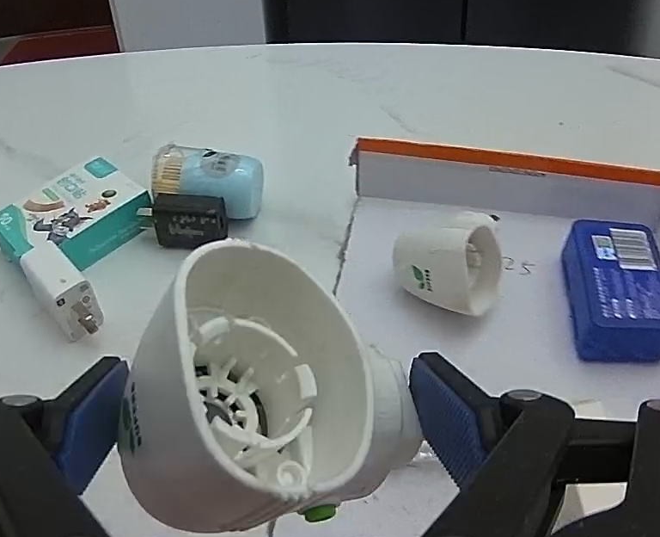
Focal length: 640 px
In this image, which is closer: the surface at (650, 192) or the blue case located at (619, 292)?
blue case located at (619, 292)
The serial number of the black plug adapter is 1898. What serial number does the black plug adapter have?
It is 1898.
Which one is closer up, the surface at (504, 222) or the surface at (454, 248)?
surface at (454, 248)
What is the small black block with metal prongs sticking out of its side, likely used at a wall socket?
Charger
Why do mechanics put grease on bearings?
Grease reduces friction and wear between the moving parts.
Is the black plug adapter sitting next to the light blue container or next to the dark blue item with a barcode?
Container
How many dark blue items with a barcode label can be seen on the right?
There is one dark blue item with a barcode label.
